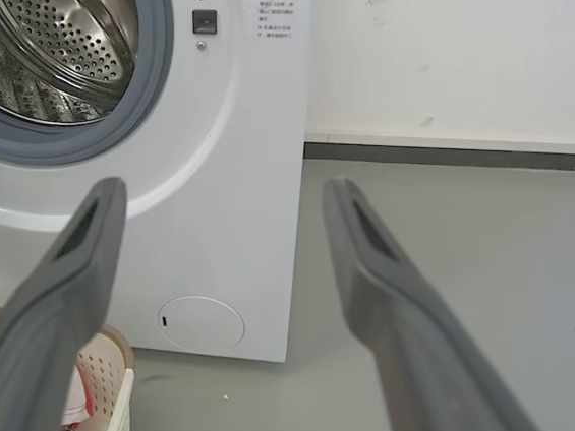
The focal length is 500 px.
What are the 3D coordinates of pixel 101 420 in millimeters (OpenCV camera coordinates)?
(-230, 251, 616)

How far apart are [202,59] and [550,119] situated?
0.94 m

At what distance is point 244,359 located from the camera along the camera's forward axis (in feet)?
2.30

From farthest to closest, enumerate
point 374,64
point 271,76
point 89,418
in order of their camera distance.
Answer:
point 374,64, point 89,418, point 271,76

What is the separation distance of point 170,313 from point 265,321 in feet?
0.40

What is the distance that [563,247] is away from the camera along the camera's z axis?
3.242ft

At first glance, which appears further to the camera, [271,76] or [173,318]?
[173,318]

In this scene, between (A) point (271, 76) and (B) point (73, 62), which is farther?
(B) point (73, 62)

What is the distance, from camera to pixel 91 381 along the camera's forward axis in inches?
23.82

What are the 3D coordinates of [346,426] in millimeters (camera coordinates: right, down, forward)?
(69, 261, 671)

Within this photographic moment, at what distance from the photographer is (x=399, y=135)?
1.15 metres

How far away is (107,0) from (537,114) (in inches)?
35.84

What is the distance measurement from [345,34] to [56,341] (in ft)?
3.36

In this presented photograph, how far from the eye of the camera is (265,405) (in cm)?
68.4

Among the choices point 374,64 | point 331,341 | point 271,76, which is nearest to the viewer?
point 271,76

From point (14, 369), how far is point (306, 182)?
1040mm

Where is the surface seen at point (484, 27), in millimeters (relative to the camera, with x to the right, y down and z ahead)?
(384, -373, 1018)

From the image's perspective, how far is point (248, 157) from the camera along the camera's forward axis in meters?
0.50

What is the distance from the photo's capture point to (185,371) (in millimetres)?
711

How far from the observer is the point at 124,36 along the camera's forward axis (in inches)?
31.73

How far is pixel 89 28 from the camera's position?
2.626ft

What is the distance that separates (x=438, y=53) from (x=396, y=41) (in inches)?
3.55

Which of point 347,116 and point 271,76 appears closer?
point 271,76
